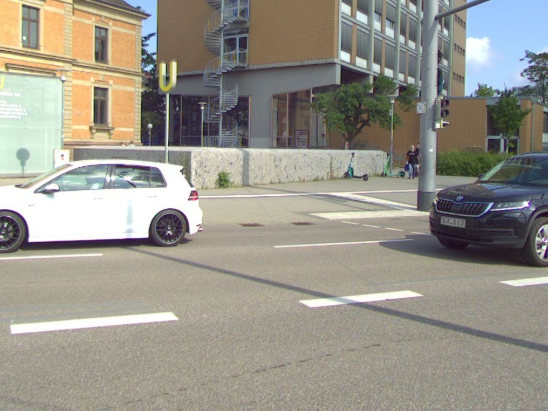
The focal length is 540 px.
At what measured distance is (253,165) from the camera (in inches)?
826

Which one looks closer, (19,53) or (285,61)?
(19,53)

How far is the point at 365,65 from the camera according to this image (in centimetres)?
4520

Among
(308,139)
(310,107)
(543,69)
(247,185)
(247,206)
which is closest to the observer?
(247,206)

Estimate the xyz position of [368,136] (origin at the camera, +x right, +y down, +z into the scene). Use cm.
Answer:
(727, -518, 4252)

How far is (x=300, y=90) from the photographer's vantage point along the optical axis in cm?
4838

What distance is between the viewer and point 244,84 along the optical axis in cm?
4352

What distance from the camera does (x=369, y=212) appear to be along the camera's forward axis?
48.9ft

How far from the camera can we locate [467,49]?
74.9 meters

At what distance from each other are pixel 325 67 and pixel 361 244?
105 feet

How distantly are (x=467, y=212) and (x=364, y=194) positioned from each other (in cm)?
1023

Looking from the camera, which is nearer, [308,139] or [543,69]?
[308,139]

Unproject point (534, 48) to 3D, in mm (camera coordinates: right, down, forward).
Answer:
(38211, -22450, 82790)

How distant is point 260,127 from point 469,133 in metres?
15.2

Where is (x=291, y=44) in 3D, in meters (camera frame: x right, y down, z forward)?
(1.36, -11.89, 40.71)

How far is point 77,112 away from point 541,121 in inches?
1313

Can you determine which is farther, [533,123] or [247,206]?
[533,123]

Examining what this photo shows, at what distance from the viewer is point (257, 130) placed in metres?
43.2

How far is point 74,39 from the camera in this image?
3318 centimetres

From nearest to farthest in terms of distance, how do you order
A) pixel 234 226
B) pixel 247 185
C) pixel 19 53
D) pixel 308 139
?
pixel 234 226, pixel 247 185, pixel 19 53, pixel 308 139

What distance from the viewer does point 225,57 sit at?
42846 millimetres

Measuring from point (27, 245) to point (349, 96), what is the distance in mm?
31596

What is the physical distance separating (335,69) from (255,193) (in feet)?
80.1
